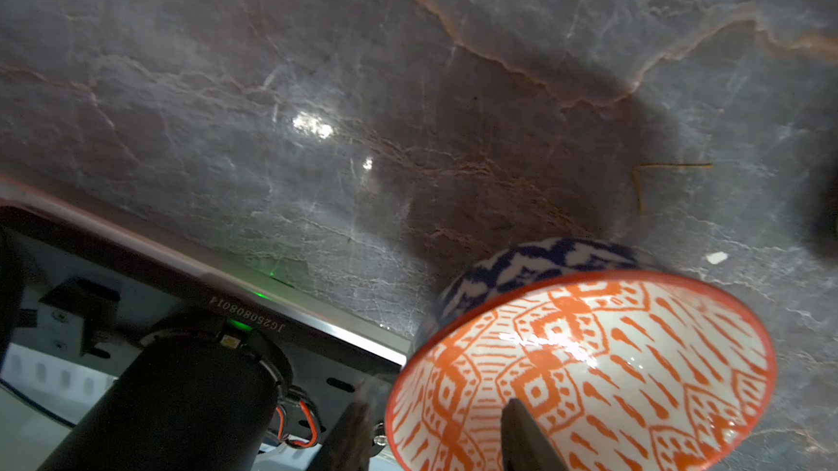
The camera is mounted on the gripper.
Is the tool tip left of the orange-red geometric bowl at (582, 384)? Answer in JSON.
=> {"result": true}
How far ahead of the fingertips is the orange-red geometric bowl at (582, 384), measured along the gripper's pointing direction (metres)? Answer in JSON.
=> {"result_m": 0.038}
